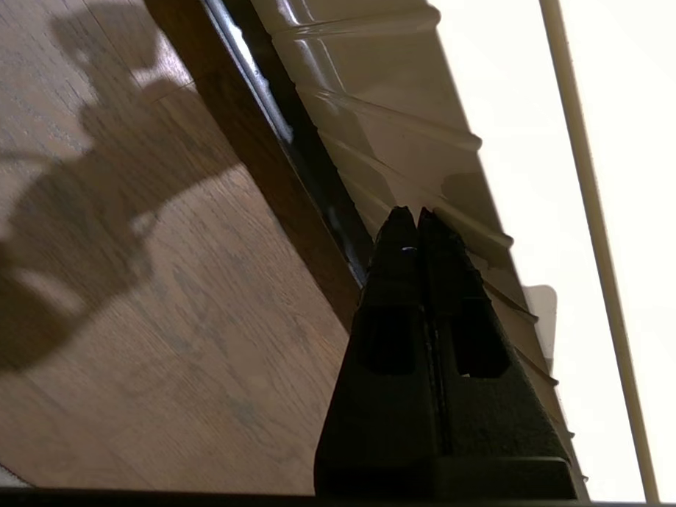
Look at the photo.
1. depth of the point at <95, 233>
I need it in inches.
Roughly 19.2 inches from the viewpoint.
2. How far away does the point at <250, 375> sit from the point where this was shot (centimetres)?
60.4 centimetres, roughly.
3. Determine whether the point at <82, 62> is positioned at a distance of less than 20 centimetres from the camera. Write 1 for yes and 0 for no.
0
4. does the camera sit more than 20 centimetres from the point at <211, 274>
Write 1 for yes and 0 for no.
1
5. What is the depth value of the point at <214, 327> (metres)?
Maybe 0.565 metres.
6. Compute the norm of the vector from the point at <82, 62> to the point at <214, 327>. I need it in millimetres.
297 millimetres or so.
